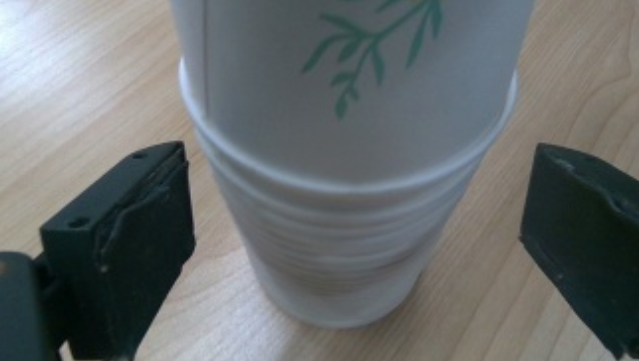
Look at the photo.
Operator: depth check: point x=6, y=211 beyond point x=342, y=70?
Robot: Yep
Operator: State how much farther from the camera point x=8, y=4 is than point x=207, y=272. Give it in centimeters. Just the number.
Robot: 9.5
Operator: Does point x=42, y=108 lie beyond 36 centimetres of the camera?
Robot: Nope
Operator: What's the spatial distance between point x=42, y=209 and point x=6, y=211? Give it in centimeters. Just the number.
Robot: 1.6
